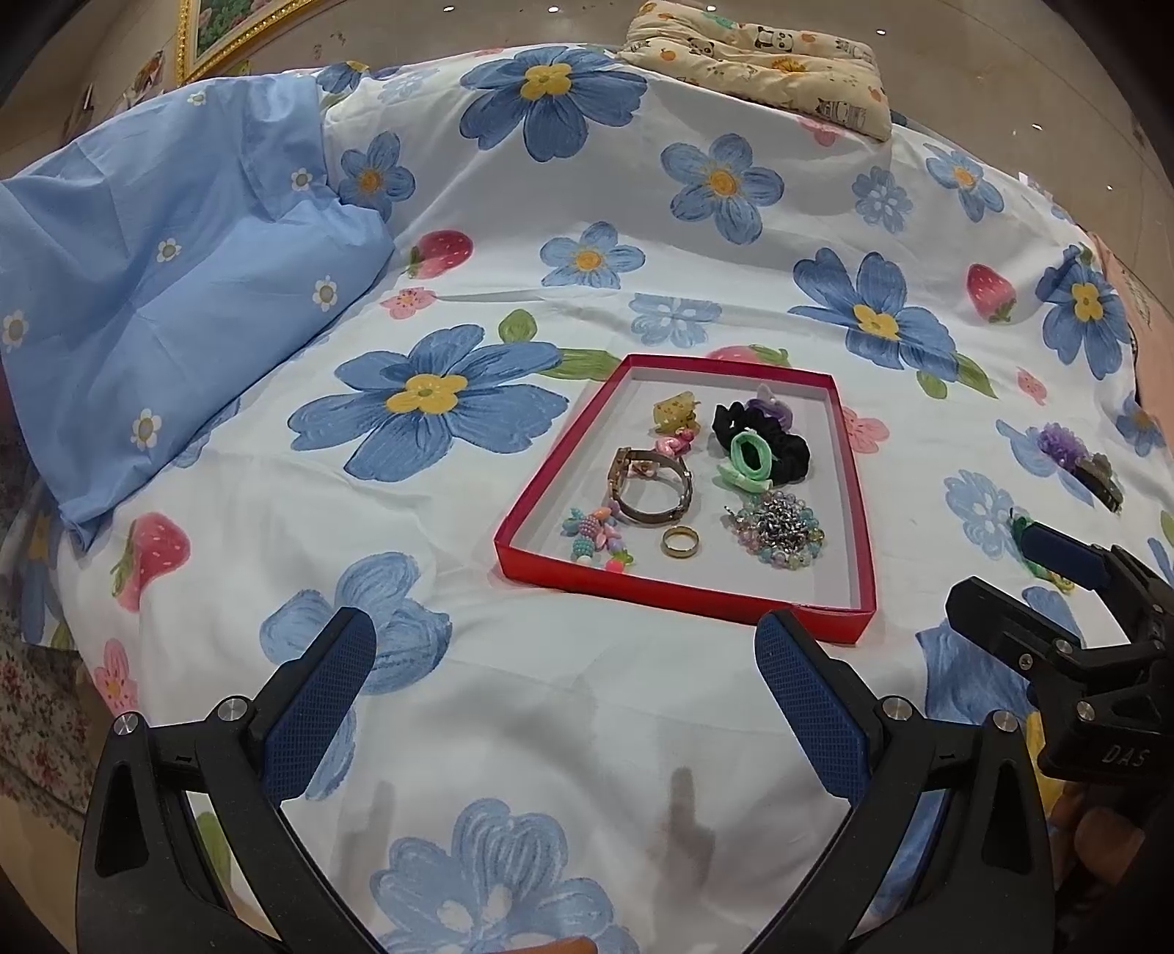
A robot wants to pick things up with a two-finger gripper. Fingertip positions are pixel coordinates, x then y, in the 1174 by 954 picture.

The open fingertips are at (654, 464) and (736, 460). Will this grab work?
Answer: No

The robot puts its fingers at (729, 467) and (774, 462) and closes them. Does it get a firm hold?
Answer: Yes

